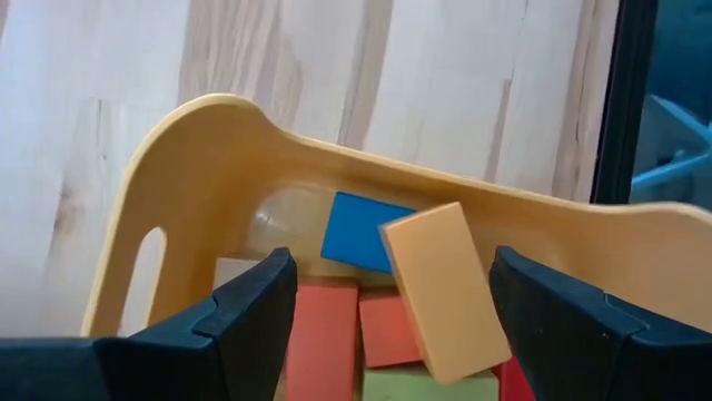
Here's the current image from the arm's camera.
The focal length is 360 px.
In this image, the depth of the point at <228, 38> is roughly 0.191 metres.
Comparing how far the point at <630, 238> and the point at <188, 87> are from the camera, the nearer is the point at <630, 238>.
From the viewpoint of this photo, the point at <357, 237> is 0.164 metres away.
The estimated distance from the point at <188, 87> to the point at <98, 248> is 0.097 metres.
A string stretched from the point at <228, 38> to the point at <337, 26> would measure 0.059 metres.
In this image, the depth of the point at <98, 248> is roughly 0.186 metres.
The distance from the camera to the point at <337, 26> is 0.195 metres.
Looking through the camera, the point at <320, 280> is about 0.180 metres away.
